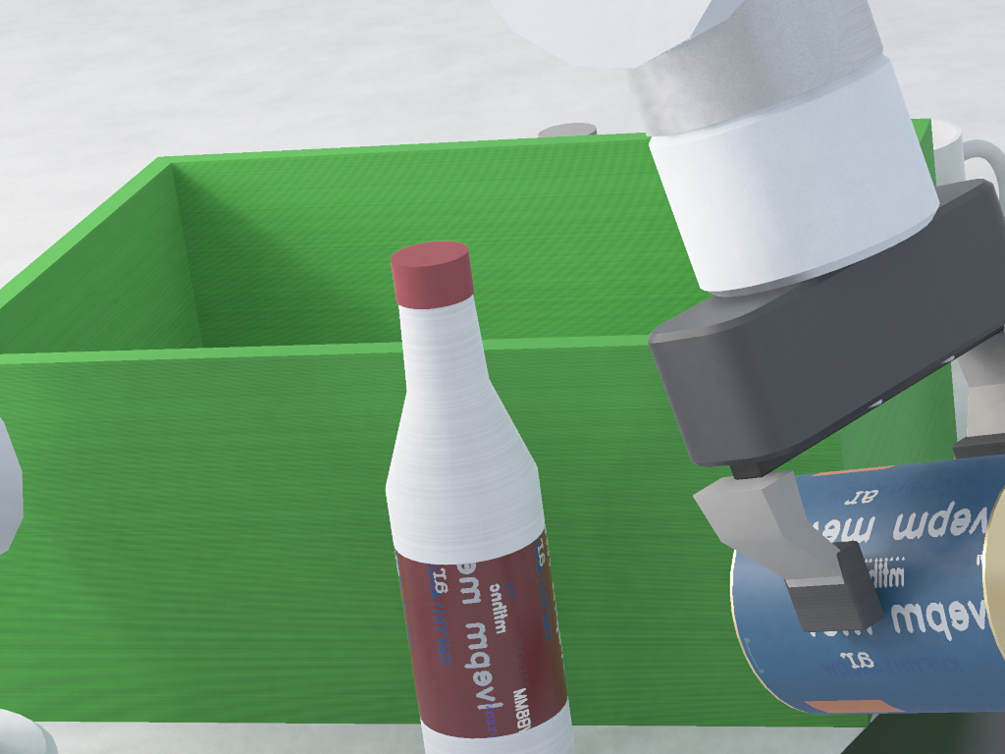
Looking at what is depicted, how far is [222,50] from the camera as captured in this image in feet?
8.224

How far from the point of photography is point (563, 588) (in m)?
1.259

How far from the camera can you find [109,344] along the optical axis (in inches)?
58.10

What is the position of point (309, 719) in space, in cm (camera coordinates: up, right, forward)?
(-14.8, -8.3, 131.5)

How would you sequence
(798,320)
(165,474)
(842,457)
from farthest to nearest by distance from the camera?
(165,474) > (842,457) > (798,320)

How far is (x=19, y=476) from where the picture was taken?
121.1 cm

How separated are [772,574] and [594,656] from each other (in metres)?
0.371

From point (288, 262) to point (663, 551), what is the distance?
0.387 meters

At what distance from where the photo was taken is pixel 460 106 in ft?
7.363

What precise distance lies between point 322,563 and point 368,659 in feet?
0.155

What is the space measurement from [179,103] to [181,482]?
110.8 centimetres

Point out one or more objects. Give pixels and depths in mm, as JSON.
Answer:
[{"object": "bottle", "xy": [469, 532], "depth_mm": 1162}]

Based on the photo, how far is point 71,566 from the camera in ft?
4.322

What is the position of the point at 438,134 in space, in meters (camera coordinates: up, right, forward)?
(0.173, -0.046, 2.179)

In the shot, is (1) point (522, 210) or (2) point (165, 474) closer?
(2) point (165, 474)

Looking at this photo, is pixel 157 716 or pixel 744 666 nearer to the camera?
pixel 744 666

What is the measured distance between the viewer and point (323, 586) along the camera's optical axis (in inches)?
50.72

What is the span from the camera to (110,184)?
2.168 meters
